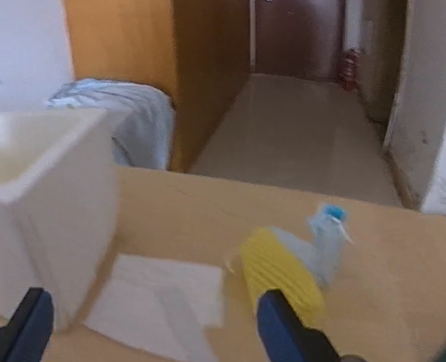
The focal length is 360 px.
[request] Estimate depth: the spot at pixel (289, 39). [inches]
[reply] 146.6 inches.
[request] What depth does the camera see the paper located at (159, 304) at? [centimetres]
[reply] 33.2 centimetres.
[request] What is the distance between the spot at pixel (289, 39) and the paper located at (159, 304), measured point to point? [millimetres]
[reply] 3875 millimetres.
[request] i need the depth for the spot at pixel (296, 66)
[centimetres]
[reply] 386.6 centimetres.
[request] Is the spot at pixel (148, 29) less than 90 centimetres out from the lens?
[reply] Nope.
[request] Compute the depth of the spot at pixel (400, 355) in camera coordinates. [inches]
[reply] 11.4 inches.
